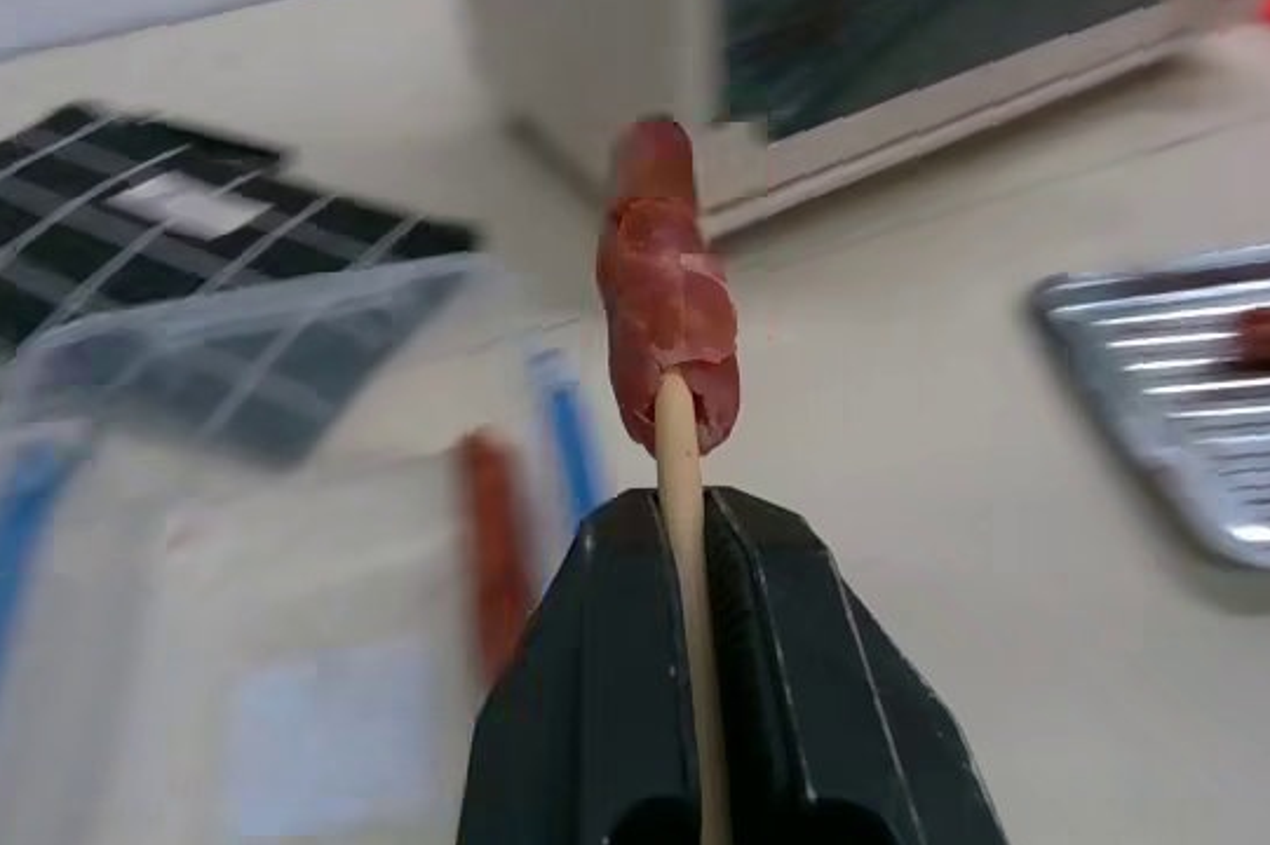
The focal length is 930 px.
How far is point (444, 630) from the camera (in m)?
0.26
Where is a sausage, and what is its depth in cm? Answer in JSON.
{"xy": [672, 318], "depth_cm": 12.1}
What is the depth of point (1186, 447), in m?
0.27
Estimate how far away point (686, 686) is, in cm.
6.5
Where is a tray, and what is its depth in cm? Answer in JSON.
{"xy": [1257, 454], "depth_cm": 26.3}
